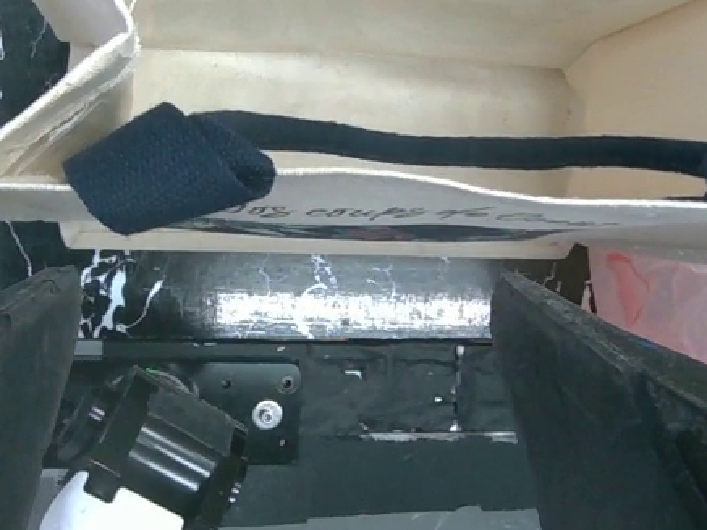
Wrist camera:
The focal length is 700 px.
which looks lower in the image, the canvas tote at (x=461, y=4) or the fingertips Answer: In the image, the fingertips appear lower than the canvas tote at (x=461, y=4).
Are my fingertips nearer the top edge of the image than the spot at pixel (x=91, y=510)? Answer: Yes.
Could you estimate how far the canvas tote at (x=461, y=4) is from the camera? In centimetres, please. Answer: 37.8 centimeters.
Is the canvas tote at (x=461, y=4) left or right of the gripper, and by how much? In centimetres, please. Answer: Around 9.3 centimeters right.
